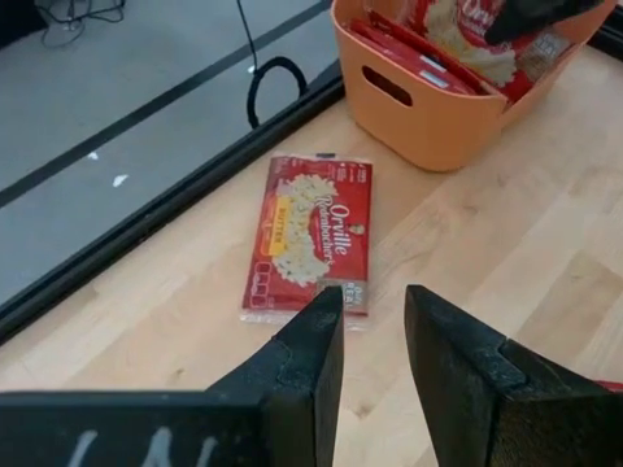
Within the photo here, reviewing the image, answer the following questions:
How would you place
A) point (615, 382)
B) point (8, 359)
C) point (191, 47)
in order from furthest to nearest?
point (191, 47), point (8, 359), point (615, 382)

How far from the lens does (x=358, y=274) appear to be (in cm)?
35.9

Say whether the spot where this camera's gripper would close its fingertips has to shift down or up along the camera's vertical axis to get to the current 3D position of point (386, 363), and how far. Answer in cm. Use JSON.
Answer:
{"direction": "down", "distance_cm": 8.4}

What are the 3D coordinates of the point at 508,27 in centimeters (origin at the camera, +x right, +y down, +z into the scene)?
(14.6, -15.3, 30.3)

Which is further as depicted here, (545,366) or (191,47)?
(191,47)

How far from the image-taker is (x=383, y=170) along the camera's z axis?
0.431m

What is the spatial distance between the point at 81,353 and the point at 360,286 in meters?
0.236

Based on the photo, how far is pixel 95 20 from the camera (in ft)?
6.667

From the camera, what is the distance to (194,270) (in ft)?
1.265

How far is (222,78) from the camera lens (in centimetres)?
176.6

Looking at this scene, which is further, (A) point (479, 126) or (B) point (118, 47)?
(B) point (118, 47)

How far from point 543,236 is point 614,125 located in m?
0.185

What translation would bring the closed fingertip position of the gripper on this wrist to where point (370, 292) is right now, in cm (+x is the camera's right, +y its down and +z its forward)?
(3.5, 3.1, 25.5)

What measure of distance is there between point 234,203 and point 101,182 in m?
1.305

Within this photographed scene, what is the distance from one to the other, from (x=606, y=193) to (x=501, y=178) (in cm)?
10.5

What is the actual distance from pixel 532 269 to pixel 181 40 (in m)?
1.952

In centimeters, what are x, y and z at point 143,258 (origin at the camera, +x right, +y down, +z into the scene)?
(-15.3, 2.3, 39.4)

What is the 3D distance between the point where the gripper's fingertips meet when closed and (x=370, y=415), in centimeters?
23.8

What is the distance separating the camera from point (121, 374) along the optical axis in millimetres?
341

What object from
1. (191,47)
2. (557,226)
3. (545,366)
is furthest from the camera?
(191,47)

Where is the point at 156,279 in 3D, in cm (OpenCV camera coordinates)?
(-13.7, 4.1, 38.3)

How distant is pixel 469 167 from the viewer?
42.7cm

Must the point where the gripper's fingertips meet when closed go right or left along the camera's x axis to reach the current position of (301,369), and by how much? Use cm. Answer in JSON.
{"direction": "left", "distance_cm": 1.9}

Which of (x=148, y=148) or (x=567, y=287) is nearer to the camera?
(x=567, y=287)

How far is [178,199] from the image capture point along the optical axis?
40.6 cm

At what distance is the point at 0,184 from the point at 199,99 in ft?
2.525

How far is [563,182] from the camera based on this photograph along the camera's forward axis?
16.17 inches
